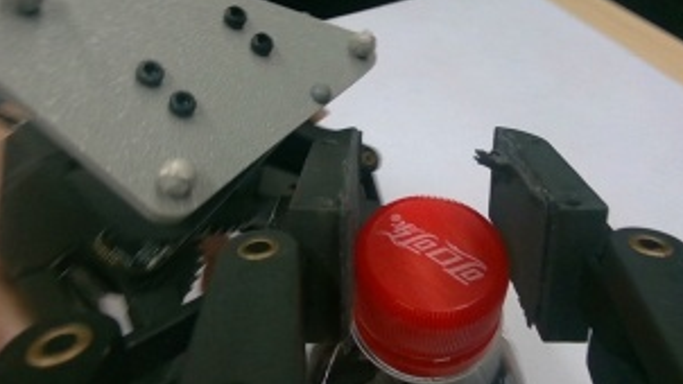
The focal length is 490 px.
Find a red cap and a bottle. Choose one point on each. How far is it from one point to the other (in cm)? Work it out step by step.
Red cap: at (428, 247), depth ≈ 8.1 cm
Bottle: at (426, 358), depth ≈ 9.5 cm
Offset across the image ≈ 2.4 cm
Depth offset = 9.5 − 8.1 = 1.4 cm
Straight-line distance = √(offset across the image² + depth offset²) = √(2.4² + 1.4²) = 2.8 cm
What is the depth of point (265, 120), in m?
0.077
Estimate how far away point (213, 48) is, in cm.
7.7
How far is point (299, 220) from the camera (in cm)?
8.7
